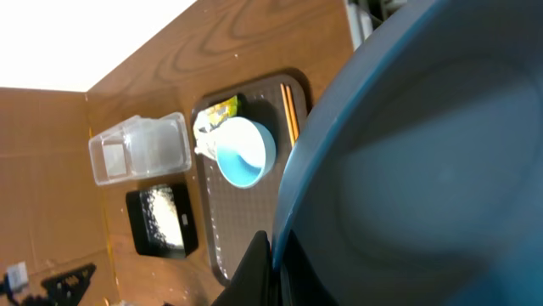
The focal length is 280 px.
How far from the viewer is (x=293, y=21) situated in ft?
1.429

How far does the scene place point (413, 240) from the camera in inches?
5.83

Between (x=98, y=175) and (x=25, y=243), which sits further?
(x=25, y=243)

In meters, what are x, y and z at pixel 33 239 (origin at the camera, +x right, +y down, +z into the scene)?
(-0.766, 0.284, 0.886)

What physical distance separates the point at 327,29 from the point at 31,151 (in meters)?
1.032

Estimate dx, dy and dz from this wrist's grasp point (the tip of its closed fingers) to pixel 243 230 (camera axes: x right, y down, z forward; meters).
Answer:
(-0.052, 0.125, 0.465)

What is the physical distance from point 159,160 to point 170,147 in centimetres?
4.0

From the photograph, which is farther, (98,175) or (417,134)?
(98,175)

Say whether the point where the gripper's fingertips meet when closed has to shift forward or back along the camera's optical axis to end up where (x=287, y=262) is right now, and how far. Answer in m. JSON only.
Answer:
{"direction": "back", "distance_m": 0.025}

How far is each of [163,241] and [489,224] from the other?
776 mm

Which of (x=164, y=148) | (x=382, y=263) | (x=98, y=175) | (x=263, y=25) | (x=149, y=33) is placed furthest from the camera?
(x=98, y=175)

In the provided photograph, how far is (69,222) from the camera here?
0.967 meters

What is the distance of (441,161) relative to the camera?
13.6 cm

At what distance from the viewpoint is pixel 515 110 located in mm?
129

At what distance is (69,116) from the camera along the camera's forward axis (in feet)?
3.285

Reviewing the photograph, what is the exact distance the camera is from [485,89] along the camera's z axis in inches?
4.79

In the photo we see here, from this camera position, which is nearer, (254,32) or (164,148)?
(254,32)

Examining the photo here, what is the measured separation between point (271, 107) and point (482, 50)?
0.381 metres

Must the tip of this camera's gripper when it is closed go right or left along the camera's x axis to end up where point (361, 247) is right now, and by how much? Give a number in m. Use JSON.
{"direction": "right", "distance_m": 0.046}

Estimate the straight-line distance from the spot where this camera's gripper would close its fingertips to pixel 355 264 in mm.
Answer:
64

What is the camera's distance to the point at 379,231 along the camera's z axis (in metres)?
0.141

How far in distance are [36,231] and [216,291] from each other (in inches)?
27.24

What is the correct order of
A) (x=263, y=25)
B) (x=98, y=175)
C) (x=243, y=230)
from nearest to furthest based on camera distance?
1. (x=263, y=25)
2. (x=243, y=230)
3. (x=98, y=175)

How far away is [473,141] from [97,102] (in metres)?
1.108

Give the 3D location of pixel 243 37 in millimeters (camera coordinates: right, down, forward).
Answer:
(-48, -210, 507)

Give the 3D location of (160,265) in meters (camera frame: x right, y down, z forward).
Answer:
(-0.318, 0.334, 0.804)

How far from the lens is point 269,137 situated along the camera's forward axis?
466mm
